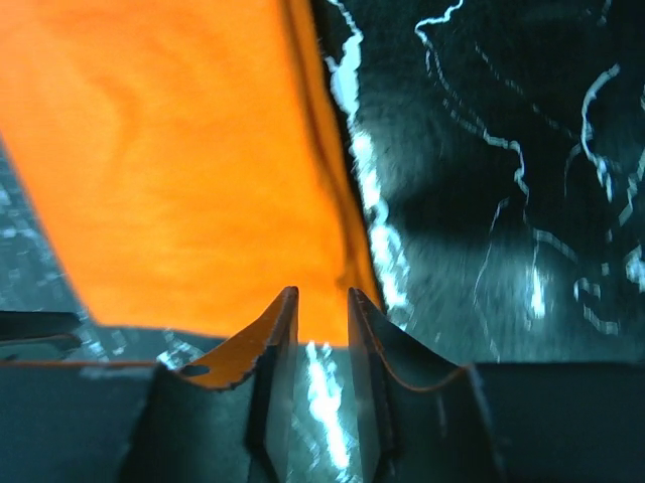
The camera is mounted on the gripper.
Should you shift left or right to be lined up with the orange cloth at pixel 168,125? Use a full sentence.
The side of the gripper that the orange cloth at pixel 168,125 is on is the left.

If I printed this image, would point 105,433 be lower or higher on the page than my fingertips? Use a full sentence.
Point 105,433 is lower in the image.

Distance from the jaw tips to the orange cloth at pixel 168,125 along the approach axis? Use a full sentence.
The forward distance from the fingertips along the gripper's pointing direction to the orange cloth at pixel 168,125 is 8.0 cm.

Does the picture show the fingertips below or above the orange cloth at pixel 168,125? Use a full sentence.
The fingertips appear below the orange cloth at pixel 168,125 in the picture.

